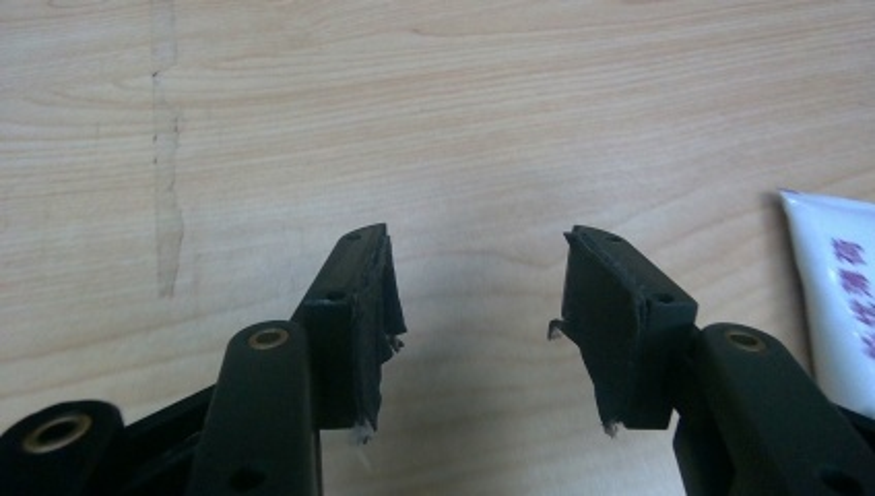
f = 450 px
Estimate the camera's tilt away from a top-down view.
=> about 22 degrees
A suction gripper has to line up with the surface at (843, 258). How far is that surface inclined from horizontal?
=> about 5 degrees
